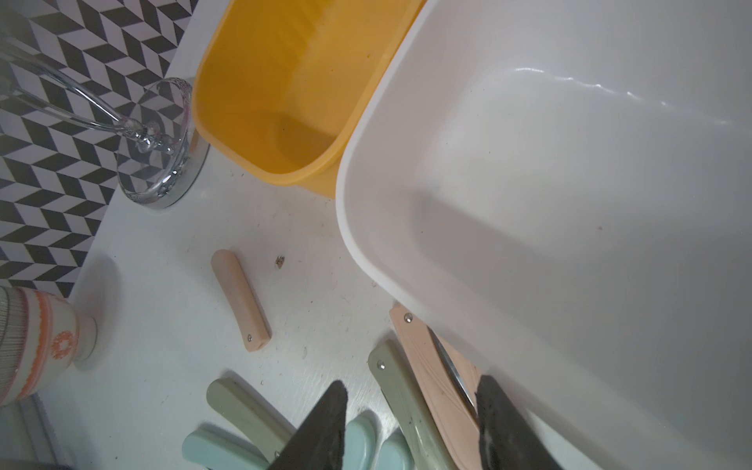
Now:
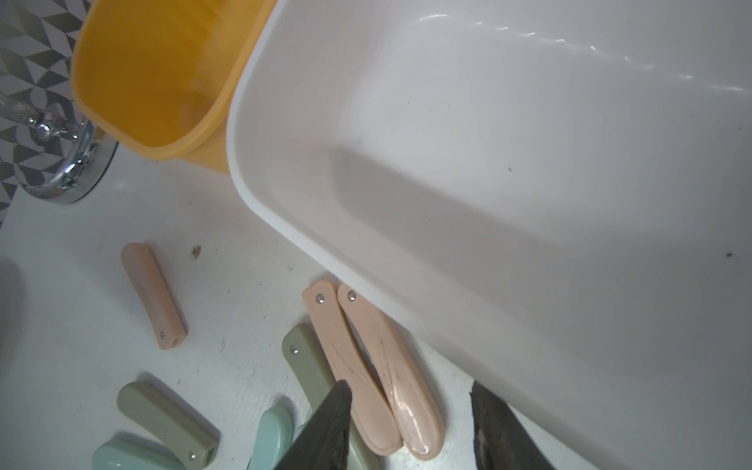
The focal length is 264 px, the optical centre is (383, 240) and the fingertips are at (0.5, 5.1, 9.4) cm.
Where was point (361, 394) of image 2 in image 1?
[452, 417]
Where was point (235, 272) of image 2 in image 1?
[318, 283]
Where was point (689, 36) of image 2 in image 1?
out of view
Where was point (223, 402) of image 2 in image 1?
[305, 407]
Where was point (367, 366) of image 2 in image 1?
[457, 389]
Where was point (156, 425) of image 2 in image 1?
[242, 422]
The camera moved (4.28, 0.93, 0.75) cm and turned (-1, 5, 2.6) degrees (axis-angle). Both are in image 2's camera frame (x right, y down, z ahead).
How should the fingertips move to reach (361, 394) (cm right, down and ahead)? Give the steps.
Same point in image 1: (452, 417)
Lens distortion: small
With the camera's turn undone = (452, 417) rotated by (1, -5, -2.6) degrees = (435, 404)
Disparity in x = 435 - 361 = 74 px
Pixels from centre = 435 - 383 = 52 px
Depth = (focal length · move right - pixels from centre · move ahead) / disparity = (264 · 4.28 - 52 · 0.75) / 74 = (1129.92 - 39) / 74 = 1090.92 / 74 = 14.7 cm
Right of the camera ≈ -1.2 cm
Down from the camera ≈ 8.1 cm
Offset = (right, down, depth) - fingertips = (-1.2, 8.1, 14.7) - (0.5, 5.1, 9.4) = (-1.7, 3.0, 5.3) cm
If I closed now, would that point be between the fingertips? no
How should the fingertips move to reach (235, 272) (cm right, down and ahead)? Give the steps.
Same point in image 1: (318, 283)
Lens distortion: small
With the camera's turn undone = (318, 283) rotated by (1, -5, -2.6) degrees = (295, 283)
Disparity in x = 295 - 235 = 60 px
Pixels from centre = 295 - 383 = -88 px
Depth = (focal length · move right - pixels from centre · move ahead) / disparity = (264 · 4.28 - (-88) · 0.75) / 60 = (1129.92 - (-66)) / 60 = 1195.92 / 60 = 19.9 cm
Right of the camera ≈ -11.2 cm
Down from the camera ≈ 2.3 cm
Offset = (right, down, depth) - fingertips = (-11.2, 2.3, 19.9) - (0.5, 5.1, 9.4) = (-11.7, -2.8, 10.5) cm
If I closed now, would that point be between the fingertips? no
